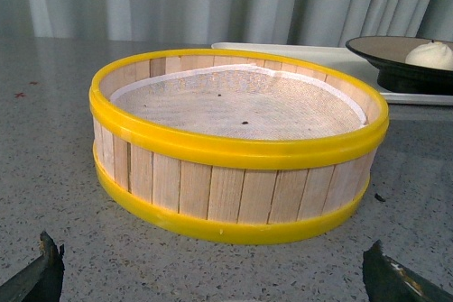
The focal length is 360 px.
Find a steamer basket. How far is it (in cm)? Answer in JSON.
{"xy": [210, 186], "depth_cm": 19.9}
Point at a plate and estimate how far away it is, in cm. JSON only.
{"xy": [391, 72], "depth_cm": 45.1}
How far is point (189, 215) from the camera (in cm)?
21.3
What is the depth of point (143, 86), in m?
0.343
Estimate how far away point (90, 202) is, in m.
0.246
